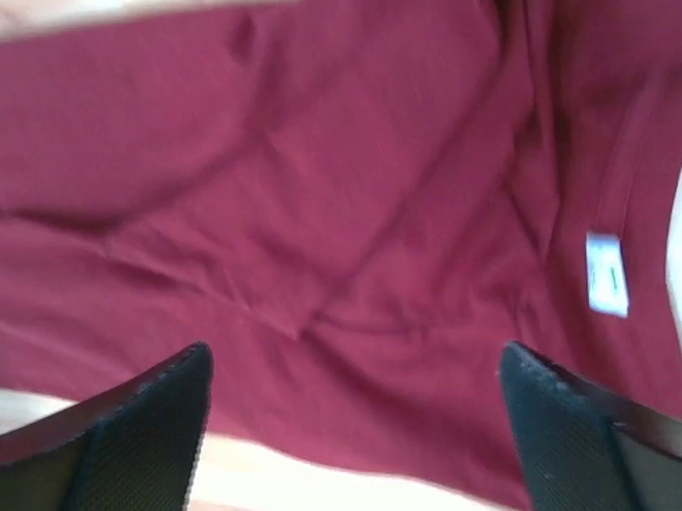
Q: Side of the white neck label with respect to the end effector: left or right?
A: Right.
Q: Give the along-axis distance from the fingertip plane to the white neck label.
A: 5.2 cm.
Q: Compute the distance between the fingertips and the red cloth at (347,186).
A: 10.2 cm.
